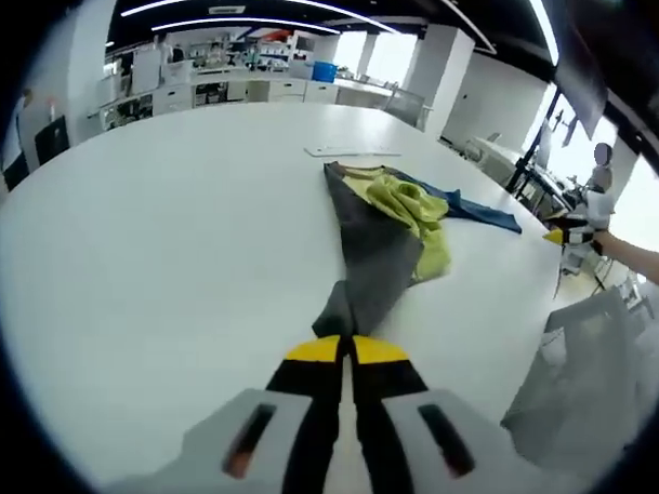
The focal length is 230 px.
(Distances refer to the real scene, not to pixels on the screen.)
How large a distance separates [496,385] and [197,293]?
0.365 metres

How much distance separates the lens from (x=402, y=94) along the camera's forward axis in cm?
244.2

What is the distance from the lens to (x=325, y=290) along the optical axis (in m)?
0.251

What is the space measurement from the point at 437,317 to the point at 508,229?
417 millimetres

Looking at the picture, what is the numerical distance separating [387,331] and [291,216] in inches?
8.05

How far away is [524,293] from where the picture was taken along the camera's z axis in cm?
30.4

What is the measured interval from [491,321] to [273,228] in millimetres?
339

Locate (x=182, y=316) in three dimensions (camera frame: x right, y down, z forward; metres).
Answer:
(-0.152, 0.071, 0.190)

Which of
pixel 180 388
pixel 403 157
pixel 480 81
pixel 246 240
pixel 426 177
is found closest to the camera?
pixel 180 388

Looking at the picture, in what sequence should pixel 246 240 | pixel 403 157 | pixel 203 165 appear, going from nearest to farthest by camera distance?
pixel 246 240
pixel 203 165
pixel 403 157

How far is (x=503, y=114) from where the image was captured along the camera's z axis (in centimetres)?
309.3

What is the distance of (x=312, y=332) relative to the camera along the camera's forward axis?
21.3cm

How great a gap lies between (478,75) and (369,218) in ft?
18.605

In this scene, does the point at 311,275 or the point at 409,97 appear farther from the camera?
the point at 409,97

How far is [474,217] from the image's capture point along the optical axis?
43.9 centimetres

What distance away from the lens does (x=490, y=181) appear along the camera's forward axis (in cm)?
71.8

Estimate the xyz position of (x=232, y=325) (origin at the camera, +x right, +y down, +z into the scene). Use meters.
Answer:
(-0.096, 0.077, 0.199)

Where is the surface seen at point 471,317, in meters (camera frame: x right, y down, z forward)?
(0.190, 0.097, 0.255)

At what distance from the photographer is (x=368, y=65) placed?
15.368 feet

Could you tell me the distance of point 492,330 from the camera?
0.243m

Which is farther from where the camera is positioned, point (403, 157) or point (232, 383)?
point (403, 157)

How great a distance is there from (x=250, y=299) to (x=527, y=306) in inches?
17.43

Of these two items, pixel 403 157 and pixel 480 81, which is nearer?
pixel 403 157
